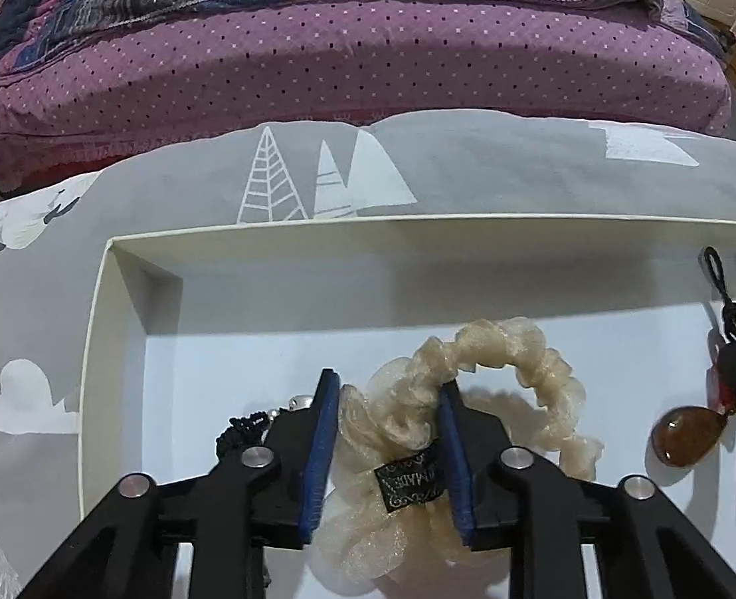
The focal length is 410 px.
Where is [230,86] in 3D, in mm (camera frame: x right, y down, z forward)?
(-273, -410, 694)

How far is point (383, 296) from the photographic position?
0.143 meters

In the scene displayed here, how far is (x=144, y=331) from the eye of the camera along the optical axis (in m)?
0.141

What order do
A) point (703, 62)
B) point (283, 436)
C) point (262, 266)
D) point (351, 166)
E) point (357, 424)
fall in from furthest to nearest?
point (703, 62) → point (351, 166) → point (262, 266) → point (357, 424) → point (283, 436)

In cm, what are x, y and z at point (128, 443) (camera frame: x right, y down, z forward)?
(-8.5, 5.2, 12.1)

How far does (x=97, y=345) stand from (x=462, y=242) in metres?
0.123

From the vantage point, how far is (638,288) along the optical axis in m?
0.143

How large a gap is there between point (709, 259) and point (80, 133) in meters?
1.066

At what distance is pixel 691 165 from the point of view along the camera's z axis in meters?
0.168

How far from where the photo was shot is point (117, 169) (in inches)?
6.70

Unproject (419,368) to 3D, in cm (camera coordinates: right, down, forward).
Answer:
(1.4, 2.0, 11.4)

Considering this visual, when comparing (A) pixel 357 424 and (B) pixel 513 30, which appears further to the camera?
(B) pixel 513 30

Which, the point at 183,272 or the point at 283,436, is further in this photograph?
the point at 183,272

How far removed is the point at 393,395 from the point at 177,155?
5.76 inches

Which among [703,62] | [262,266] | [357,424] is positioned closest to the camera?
[357,424]

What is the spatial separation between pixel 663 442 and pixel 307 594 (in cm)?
13.8

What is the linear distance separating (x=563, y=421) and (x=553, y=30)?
0.806 m

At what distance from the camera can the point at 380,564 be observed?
0.324 ft

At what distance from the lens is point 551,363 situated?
0.367ft

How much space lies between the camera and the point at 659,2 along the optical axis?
0.566 m

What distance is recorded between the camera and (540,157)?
16.7cm

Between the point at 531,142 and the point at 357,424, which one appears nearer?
the point at 357,424
